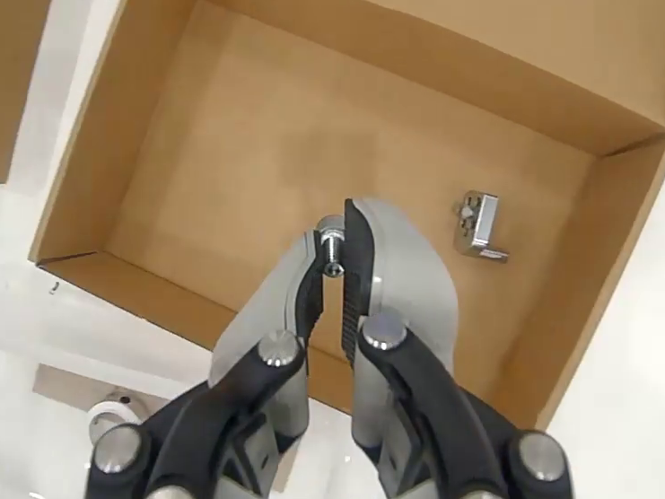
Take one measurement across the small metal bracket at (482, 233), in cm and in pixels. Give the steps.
True size: about 4.2 cm
Endpoints: (482, 192), (482, 258)
Size in the image = 258 - 192 = 66 px
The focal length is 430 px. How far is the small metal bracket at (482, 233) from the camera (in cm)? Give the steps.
Distance = focal length * true size / size in the image = 430 * 4.2 / 66 = 27.4 cm
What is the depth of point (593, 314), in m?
0.228
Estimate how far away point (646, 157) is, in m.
0.235
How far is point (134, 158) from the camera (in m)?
0.306
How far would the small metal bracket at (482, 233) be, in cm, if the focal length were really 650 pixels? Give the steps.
Distance = focal length * true size / size in the image = 650 * 4.2 / 66 = 41.4 cm
